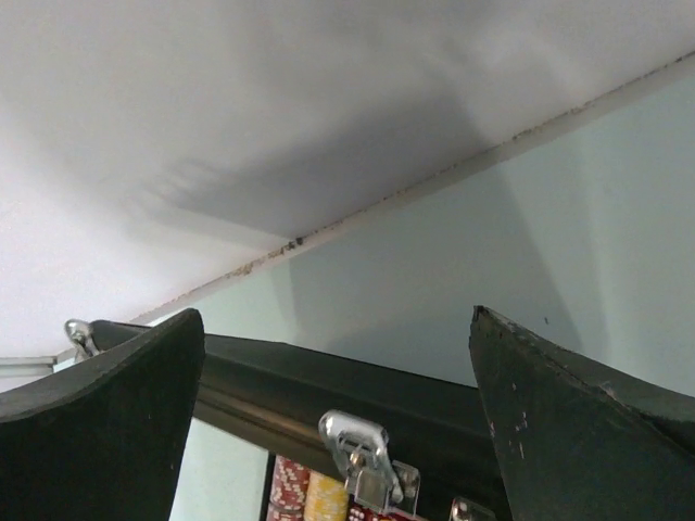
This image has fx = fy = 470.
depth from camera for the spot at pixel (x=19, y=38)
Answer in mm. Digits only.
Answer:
223
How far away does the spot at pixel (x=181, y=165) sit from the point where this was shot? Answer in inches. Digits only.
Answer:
13.9
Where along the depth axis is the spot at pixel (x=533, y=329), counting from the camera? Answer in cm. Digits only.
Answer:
37.6
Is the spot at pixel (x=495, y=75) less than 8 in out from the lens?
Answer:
No.
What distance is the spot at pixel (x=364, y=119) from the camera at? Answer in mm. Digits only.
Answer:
343
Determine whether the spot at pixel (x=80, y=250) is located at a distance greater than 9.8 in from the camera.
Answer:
Yes.
